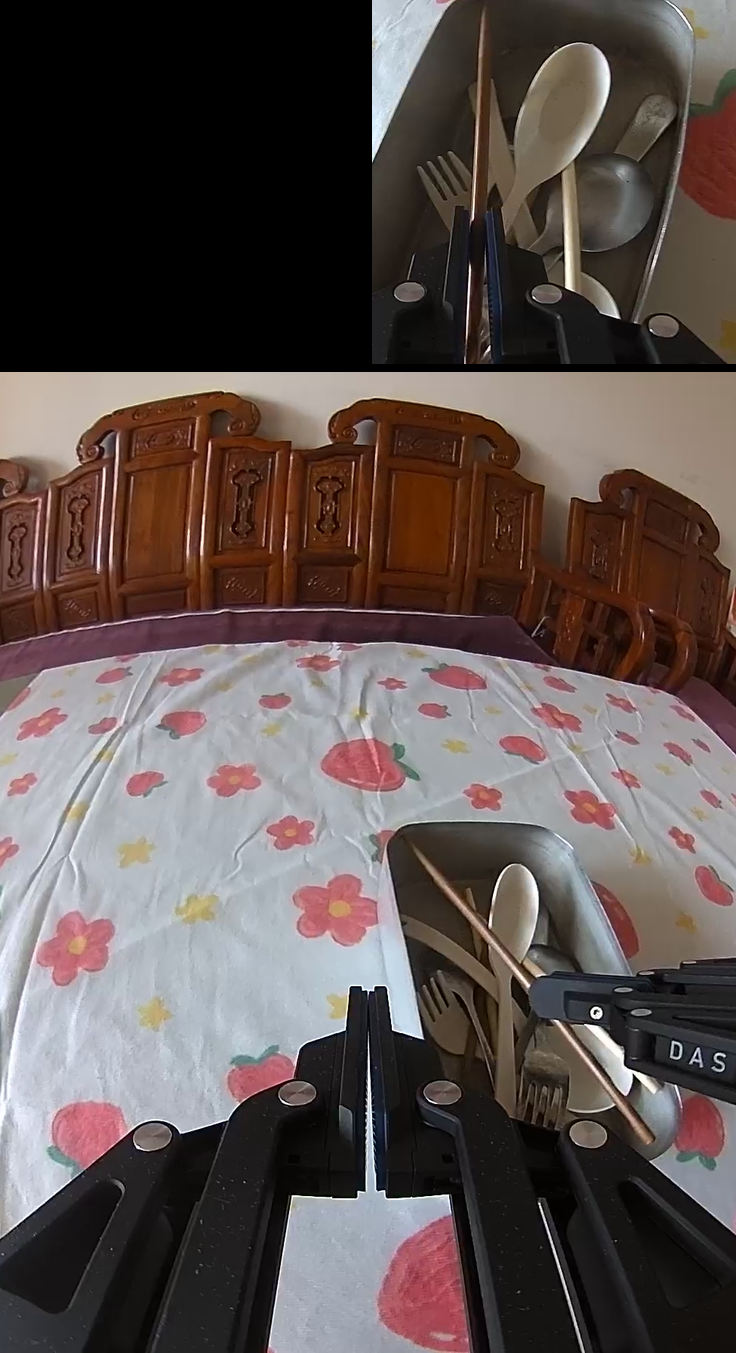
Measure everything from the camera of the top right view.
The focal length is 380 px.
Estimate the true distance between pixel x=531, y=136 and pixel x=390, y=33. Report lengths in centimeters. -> 16.7cm.
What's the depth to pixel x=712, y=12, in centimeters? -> 20.1cm.
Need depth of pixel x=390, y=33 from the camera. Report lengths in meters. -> 0.245m.
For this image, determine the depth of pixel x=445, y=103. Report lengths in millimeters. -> 184mm.
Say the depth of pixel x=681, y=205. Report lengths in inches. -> 6.8in.
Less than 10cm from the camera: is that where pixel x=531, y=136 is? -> No.
